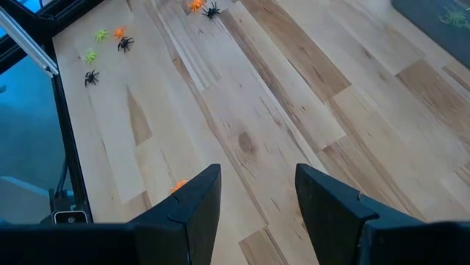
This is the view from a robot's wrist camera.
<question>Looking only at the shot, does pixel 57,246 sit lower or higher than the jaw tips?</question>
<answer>Pixel 57,246 is lower in the shot.</answer>
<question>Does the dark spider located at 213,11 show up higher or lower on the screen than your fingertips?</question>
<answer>The dark spider located at 213,11 is higher in the picture.</answer>
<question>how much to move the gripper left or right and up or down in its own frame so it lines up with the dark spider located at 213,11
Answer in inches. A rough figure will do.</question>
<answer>Shift 2 in left and 4 in up.</answer>
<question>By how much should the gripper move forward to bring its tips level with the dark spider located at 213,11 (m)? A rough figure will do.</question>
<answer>0.35 m in the pointing direction.</answer>
